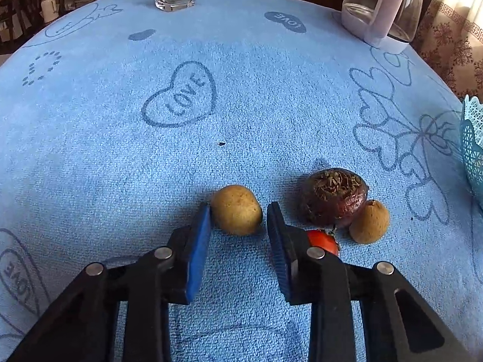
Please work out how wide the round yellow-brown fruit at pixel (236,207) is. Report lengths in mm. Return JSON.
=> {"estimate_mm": 24}
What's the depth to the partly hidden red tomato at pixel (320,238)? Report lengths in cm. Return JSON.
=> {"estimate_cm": 10.5}
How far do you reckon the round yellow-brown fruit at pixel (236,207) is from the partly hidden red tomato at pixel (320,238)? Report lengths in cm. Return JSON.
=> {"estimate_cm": 4.5}
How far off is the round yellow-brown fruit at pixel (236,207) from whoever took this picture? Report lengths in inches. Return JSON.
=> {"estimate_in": 4.4}
